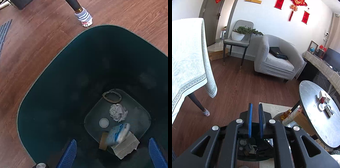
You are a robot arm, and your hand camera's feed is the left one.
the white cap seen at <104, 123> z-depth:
15.9 inches
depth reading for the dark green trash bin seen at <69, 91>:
10.8 inches
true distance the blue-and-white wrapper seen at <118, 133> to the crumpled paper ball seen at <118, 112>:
2.6 inches
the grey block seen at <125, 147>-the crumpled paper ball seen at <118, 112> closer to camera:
the grey block
